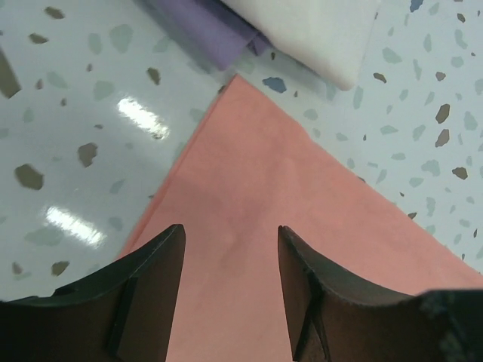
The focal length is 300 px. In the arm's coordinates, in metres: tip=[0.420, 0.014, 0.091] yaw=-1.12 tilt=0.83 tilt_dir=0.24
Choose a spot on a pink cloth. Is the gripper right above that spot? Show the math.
Pink cloth: at (250, 175)
Spot straight below the gripper: (211, 211)
Gap right in the image ≈ 0.030 m
Gap up in the image ≈ 0.027 m
Image right, in the arm's axes = (cos(yaw), sin(yaw)) = (cos(-1.12), sin(-1.12)) = (0.436, -0.900)
Image up, in the arm's axes = (-sin(yaw), cos(yaw)) = (0.900, 0.436)
Move = gap right × image right + gap up × image up = 0.030 × (0.436, -0.900) + 0.027 × (0.900, 0.436) = (0.037, -0.015) m
New position = tip + move = (0.420, 0.014) + (0.037, -0.015) = (0.457, -0.001) m
Distance to move = √(0.037² + (-0.015)²) = 0.040 m
Lined up (within 0.02 m)? 0.040 ≥ 0.02, so no
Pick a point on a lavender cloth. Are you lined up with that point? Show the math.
Lavender cloth: at (222, 34)
Spot straight below the gripper: (211, 211)
Gap right in the image ≈ 0.003 m
Gap up in the image ≈ 0.119 m
Image right, in the arm's axes = (cos(yaw), sin(yaw)) = (cos(-1.12), sin(-1.12)) = (0.436, -0.900)
Image up, in the arm's axes = (-sin(yaw), cos(yaw)) = (0.900, 0.436)
Move = gap right × image right + gap up × image up = 0.003 × (0.436, -0.900) + 0.119 × (0.900, 0.436) = (0.108, 0.049) m
New position = tip + move = (0.420, 0.014) + (0.108, 0.049) = (0.528, 0.063) m
Distance to move = √(0.108² + 0.049²) = 0.119 m
Lined up (within 0.02 m)? 0.119 ≥ 0.02, so no
